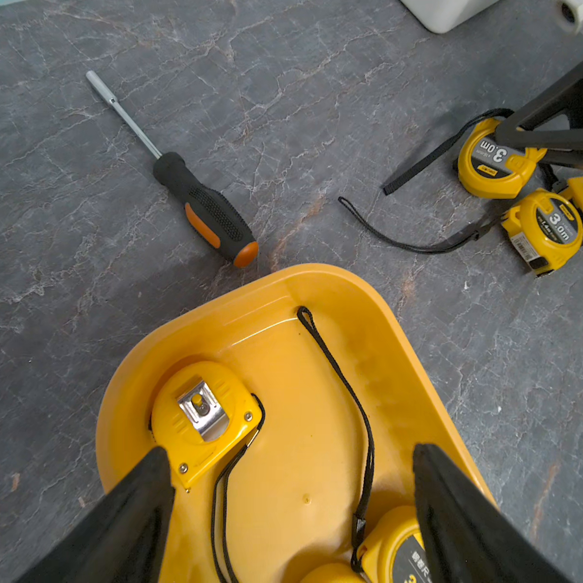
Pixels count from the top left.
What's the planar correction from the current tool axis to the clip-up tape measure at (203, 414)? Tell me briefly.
It's 5.0 cm left and 6.2 cm down.
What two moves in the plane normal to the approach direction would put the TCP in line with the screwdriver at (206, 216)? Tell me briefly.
Move the gripper 5.7 cm left and 2.5 cm up.
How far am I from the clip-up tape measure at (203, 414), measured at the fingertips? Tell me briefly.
That's about 10.9 cm.
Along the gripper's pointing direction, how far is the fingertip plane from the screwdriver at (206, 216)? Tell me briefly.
15.7 cm or so.
